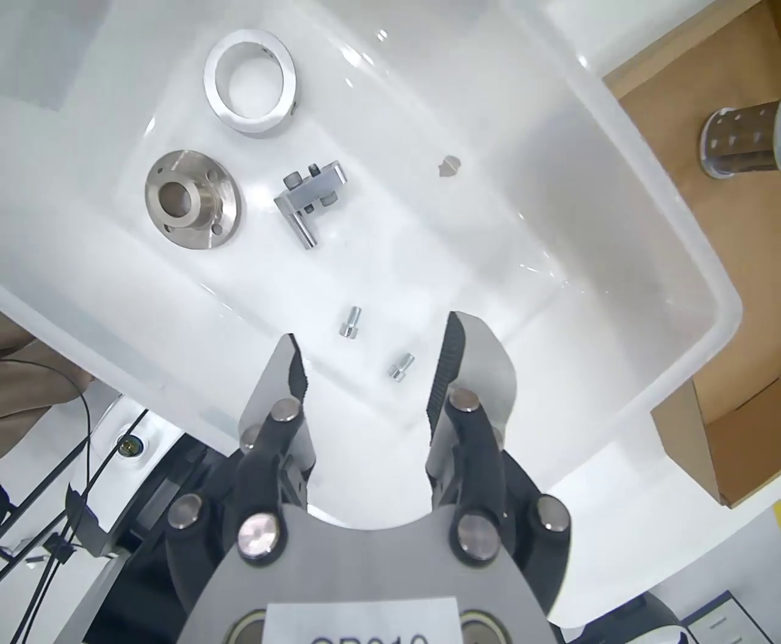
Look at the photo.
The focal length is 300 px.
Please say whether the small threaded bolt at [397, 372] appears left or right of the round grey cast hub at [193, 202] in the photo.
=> Right.
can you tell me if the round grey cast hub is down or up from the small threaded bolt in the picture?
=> Up.
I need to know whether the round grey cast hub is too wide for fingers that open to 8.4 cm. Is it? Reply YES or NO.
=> NO.
